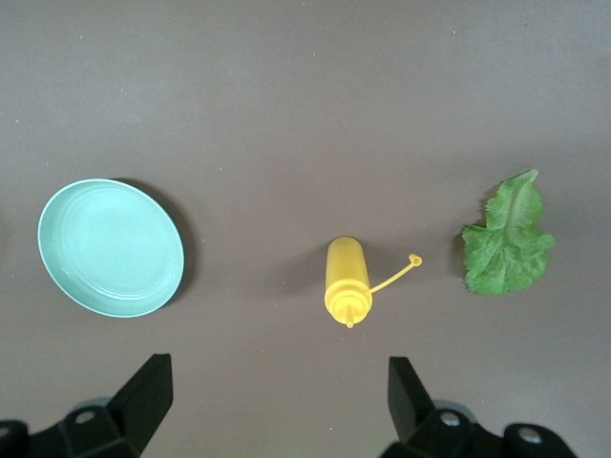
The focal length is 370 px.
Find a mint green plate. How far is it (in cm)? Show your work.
Location: (109, 242)
Edge pixels: (54, 196), (168, 300)
Span in the image = sqrt((168 - 54)^2 + (300 - 196)^2) = 154 px
Physical span ≈ 19.7 cm
Depth = focal length * physical span / span in the image = 370 * 19.7 / 154 = 47.3 cm
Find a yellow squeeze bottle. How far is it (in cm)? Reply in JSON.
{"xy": [348, 300], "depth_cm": 35.4}
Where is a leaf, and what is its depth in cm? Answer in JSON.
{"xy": [506, 252], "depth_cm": 47.9}
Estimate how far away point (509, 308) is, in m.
0.514
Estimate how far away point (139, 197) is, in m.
0.480
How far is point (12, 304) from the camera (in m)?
0.555
